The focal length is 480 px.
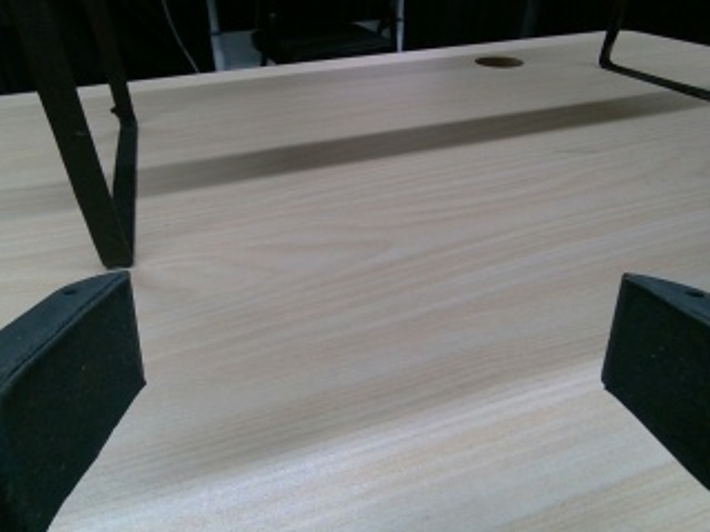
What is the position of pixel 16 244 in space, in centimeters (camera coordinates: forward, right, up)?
(22.2, -16.3, 1.0)

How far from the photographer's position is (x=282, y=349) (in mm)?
169

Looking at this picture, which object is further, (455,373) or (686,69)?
(686,69)

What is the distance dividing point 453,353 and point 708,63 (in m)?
0.515

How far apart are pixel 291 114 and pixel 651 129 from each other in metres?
0.261

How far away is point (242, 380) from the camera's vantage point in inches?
6.18

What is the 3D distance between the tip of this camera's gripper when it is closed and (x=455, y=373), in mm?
63

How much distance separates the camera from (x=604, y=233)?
23.5cm

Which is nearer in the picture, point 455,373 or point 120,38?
point 455,373

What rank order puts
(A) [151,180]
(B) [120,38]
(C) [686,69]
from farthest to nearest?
(B) [120,38], (C) [686,69], (A) [151,180]

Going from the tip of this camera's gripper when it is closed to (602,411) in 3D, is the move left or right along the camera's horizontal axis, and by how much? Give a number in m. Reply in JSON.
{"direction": "right", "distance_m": 0.072}

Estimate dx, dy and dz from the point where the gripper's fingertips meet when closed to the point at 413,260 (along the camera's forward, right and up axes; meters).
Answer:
(0.101, 0.023, 0.010)

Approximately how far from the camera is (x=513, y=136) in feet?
1.108

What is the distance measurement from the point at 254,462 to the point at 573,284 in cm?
14.4

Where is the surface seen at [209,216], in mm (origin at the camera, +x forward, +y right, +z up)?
(246, -75, 26)

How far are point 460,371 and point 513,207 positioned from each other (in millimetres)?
123

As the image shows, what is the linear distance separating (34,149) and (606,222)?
1.178 ft

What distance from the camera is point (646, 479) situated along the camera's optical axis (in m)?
0.132

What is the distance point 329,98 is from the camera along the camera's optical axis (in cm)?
40.9

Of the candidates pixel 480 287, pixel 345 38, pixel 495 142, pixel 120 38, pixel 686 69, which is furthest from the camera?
pixel 120 38

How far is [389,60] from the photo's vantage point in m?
0.525

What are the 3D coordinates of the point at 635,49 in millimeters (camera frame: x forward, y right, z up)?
(555, 314, 242)

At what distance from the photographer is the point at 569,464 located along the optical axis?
0.445 feet

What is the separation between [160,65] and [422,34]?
4.354ft

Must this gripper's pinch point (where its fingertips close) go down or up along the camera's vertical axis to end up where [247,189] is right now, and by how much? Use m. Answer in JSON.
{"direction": "up", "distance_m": 0.051}

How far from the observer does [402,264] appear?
0.212 m

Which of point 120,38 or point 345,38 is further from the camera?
point 120,38
